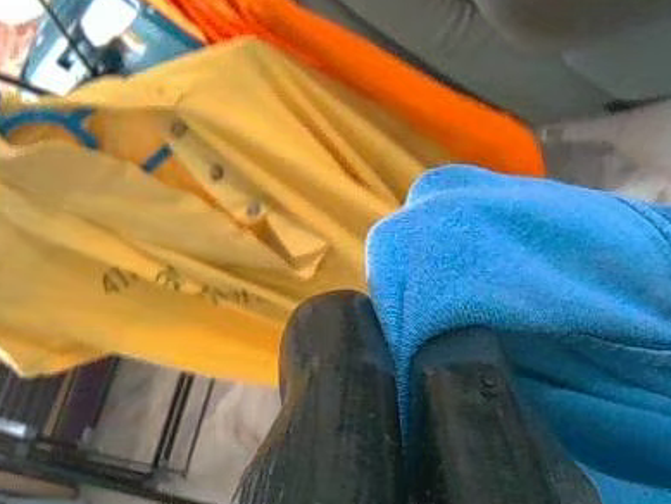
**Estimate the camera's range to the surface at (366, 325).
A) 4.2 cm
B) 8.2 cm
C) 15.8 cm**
B) 8.2 cm

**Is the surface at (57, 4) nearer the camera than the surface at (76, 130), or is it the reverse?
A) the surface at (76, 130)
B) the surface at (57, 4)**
A) the surface at (76, 130)

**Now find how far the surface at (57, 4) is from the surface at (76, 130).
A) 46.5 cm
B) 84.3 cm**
B) 84.3 cm

